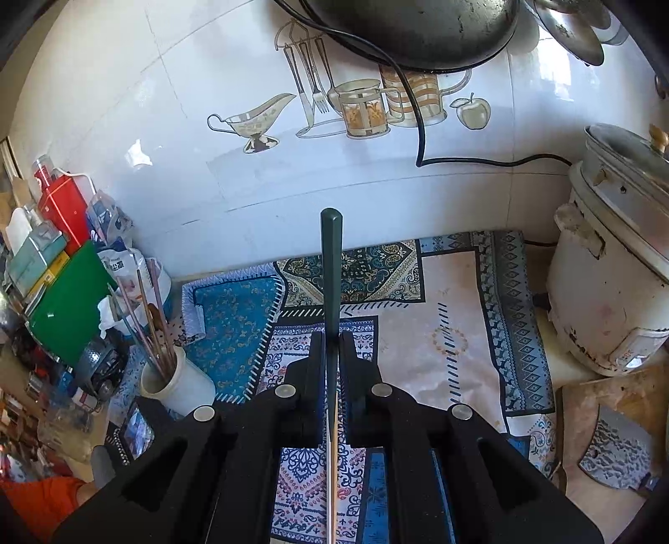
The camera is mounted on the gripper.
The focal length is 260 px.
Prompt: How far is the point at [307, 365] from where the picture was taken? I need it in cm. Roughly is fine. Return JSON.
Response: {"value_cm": 9}

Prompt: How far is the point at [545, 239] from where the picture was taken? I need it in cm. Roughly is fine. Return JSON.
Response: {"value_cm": 32}

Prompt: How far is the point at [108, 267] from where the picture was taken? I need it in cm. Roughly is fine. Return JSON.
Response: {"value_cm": 39}

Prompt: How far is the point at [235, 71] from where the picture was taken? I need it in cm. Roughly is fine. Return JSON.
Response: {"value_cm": 23}

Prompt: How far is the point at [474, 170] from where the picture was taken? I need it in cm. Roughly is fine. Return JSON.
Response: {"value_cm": 28}

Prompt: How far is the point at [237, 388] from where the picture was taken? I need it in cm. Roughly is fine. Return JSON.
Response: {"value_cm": 35}

